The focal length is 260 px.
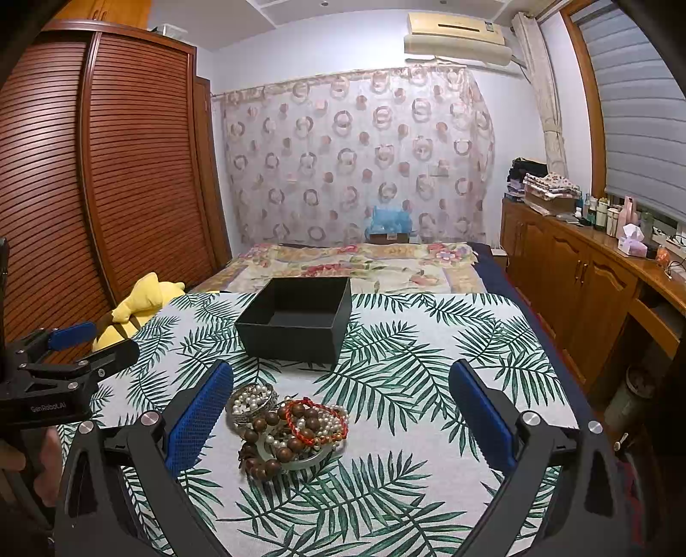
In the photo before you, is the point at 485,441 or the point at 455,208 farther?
the point at 455,208

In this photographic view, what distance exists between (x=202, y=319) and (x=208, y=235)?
1.125 meters

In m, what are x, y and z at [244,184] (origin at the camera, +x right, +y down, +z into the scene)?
(-0.874, -0.942, 2.146)

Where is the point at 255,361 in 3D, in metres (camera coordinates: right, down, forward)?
(-0.114, 0.097, 0.330)

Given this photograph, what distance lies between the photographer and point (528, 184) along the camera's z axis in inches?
53.13

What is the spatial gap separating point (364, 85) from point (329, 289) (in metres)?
2.052

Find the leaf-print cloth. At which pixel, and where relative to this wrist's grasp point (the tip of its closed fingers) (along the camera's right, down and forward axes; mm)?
(407,484), offset (54, 126, 41)

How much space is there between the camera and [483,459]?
174mm

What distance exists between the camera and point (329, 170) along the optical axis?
6.579 feet

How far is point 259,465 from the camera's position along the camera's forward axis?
7.07 inches

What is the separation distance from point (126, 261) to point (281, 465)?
1072 mm

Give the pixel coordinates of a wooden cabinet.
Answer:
(579, 274)

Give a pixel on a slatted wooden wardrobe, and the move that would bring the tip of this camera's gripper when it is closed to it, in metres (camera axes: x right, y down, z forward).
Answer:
(129, 180), offset (-0.887, -0.490, 0.637)

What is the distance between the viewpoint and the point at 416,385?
0.270m

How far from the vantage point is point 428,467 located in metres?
0.182

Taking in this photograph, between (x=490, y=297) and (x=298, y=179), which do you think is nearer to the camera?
(x=490, y=297)

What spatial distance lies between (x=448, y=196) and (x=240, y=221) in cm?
186.5

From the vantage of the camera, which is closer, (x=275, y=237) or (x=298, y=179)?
(x=298, y=179)

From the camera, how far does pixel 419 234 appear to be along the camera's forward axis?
6.883 feet

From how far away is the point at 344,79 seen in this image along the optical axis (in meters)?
1.637
